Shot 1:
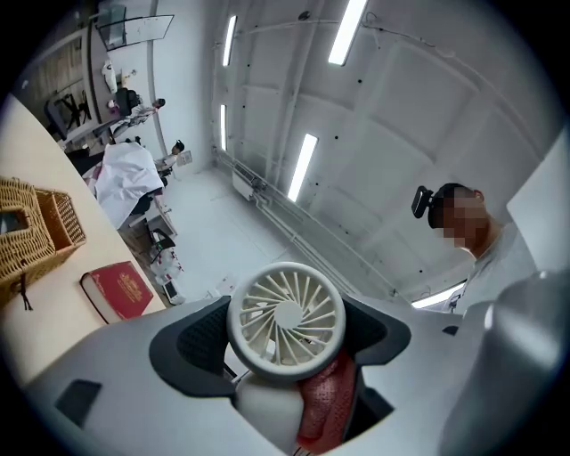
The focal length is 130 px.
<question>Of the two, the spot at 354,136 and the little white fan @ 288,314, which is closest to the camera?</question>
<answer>little white fan @ 288,314</answer>
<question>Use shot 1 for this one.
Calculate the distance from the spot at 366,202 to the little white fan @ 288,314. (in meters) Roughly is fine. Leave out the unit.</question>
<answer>3.0</answer>
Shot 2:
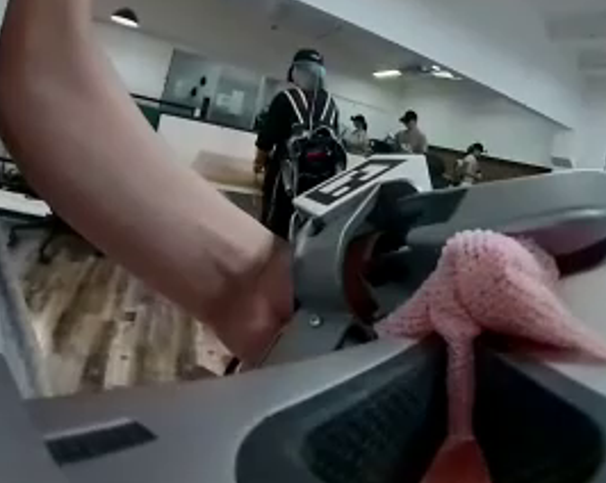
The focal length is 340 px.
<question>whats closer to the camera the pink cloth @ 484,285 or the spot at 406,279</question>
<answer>pink cloth @ 484,285</answer>
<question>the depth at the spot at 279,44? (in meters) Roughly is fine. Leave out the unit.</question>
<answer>4.8</answer>
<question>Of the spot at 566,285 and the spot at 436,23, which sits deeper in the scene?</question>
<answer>spot at 436,23</answer>
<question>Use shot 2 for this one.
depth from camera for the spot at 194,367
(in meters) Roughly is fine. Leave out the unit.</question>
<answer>1.7</answer>
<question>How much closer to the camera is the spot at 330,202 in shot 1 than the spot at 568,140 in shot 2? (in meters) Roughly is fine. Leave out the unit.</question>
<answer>1.0</answer>
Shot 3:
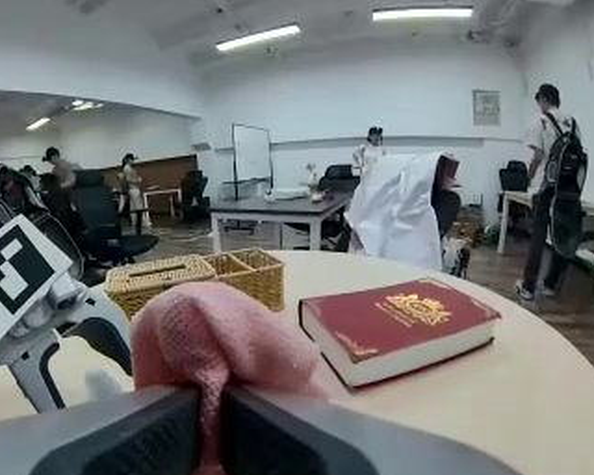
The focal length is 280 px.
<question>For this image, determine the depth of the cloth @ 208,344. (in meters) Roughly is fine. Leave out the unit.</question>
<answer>0.1</answer>
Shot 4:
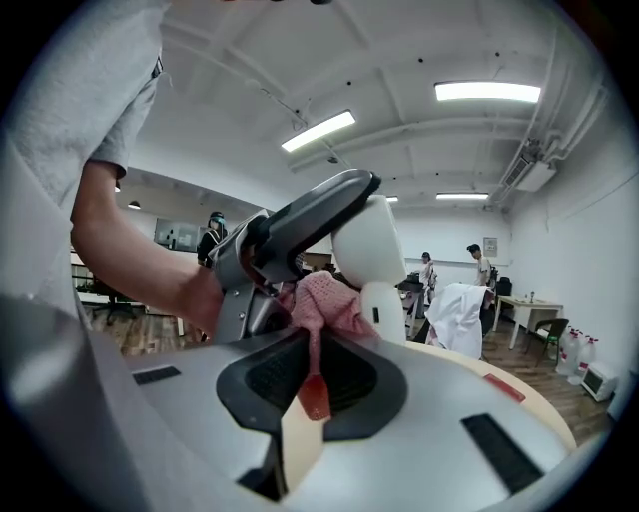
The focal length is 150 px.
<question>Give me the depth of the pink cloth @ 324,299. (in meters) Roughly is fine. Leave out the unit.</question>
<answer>0.1</answer>
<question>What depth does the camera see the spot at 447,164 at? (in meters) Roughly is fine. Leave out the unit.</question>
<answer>2.5</answer>
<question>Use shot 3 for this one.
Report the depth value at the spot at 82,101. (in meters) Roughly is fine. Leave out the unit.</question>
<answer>2.8</answer>
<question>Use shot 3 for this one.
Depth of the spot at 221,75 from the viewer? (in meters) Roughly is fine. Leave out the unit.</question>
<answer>4.9</answer>
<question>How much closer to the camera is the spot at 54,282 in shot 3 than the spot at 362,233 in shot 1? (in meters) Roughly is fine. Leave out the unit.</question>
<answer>2.8</answer>
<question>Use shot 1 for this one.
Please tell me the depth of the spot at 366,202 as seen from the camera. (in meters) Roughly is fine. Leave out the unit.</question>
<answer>2.5</answer>
